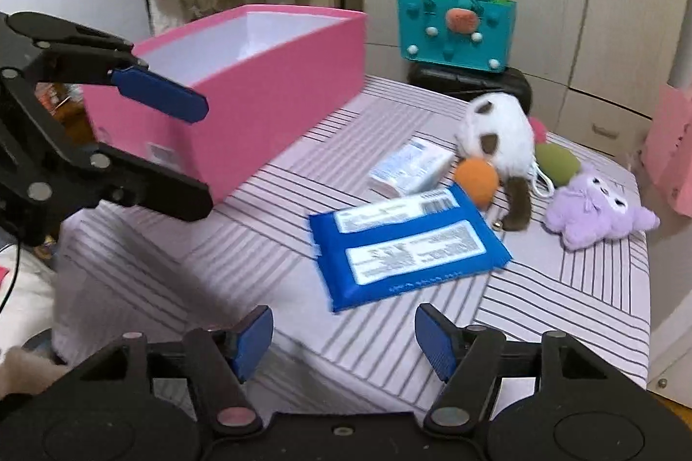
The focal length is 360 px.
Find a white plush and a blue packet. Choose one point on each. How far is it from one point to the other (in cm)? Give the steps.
White plush: at (513, 156), depth ≈ 28.7 cm
Blue packet: at (386, 248), depth ≈ 23.5 cm
Gap across the image ≈ 14.3 cm
Depth gap = 28.7 - 23.5 = 5.2 cm
Total distance = √(gap across the image² + depth gap²) = √(14.3² + 5.2²) = 15.2 cm
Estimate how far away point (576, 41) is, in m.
0.814
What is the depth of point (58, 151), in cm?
8.3
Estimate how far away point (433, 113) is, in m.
0.420
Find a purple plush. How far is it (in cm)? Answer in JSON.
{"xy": [586, 211], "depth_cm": 24.6}
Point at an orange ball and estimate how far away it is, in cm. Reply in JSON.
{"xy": [475, 176], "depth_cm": 27.5}
